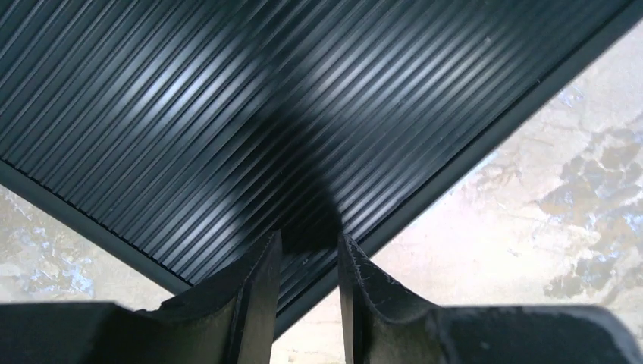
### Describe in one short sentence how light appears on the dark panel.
Soft, pale reflections show on the dark panel, with a darker shadowy band between them.

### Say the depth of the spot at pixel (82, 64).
The estimated depth of the spot at pixel (82, 64) from the camera is 12.3 centimeters.

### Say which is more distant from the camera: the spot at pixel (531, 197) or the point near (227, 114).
Between the spot at pixel (531, 197) and the point near (227, 114), the more distant from the lens is the spot at pixel (531, 197).

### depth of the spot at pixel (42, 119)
The image puts the spot at pixel (42, 119) at a depth of 12.7 centimeters.

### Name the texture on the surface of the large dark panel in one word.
Ribbed

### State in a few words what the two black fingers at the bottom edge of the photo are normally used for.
Gripping and picking up objects

